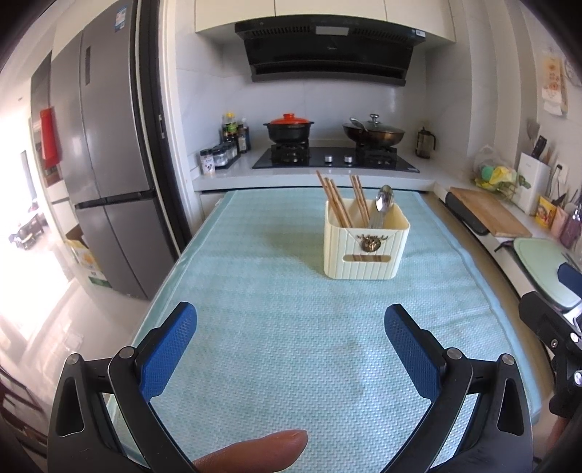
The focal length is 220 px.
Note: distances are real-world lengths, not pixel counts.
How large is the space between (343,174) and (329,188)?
38.7 cm

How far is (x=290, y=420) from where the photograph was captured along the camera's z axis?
228 millimetres

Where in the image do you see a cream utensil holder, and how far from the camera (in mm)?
[365, 249], 396 mm

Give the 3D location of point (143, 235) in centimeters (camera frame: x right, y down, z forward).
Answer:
(-75.2, -3.2, 98.5)

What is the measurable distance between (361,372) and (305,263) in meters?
0.27

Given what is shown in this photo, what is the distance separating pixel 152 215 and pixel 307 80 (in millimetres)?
1103

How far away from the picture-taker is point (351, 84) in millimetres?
1042

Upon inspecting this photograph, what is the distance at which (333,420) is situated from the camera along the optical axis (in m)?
0.22

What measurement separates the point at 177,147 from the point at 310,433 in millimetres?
919

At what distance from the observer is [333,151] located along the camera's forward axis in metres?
1.12

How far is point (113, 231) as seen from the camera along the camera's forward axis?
100.3 centimetres

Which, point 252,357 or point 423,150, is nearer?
point 252,357

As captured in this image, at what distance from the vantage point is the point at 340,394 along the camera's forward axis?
0.26m

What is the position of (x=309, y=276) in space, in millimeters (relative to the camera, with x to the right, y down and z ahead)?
(43, 73, 462)

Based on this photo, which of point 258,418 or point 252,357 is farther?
point 252,357

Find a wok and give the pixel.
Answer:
[372,132]

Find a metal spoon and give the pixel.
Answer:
(383, 198)

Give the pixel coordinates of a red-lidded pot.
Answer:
(288,129)

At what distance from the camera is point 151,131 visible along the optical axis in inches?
26.47

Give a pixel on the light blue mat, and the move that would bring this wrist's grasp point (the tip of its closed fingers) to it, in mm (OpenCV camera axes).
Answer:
(276, 327), offset (-21, 112, 233)

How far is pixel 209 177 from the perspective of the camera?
87.9 cm

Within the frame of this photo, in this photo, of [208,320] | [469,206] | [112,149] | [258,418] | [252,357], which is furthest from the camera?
[112,149]

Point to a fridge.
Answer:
(106,174)
